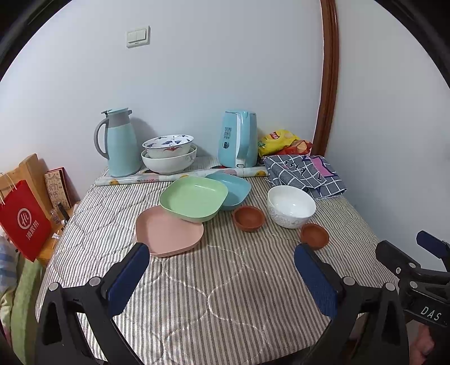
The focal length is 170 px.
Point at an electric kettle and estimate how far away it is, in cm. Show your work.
Location: (238, 145)
Opposite edges: (220, 138), (257, 139)
Size in pixels = sqrt((257 - 220)**2 + (139 - 138)**2) = 37 px
True size ~ 12.8 cm
Depth = focal length * true size / size in pixels = 170 * 12.8 / 37 = 58.8 cm
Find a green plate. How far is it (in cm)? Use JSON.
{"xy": [194, 199], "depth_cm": 41.2}
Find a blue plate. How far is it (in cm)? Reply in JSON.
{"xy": [238, 186], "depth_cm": 50.4}
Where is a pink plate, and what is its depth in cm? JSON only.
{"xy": [168, 235], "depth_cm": 35.5}
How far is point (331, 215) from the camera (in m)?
0.43
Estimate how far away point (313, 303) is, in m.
0.24
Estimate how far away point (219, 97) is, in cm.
58.9
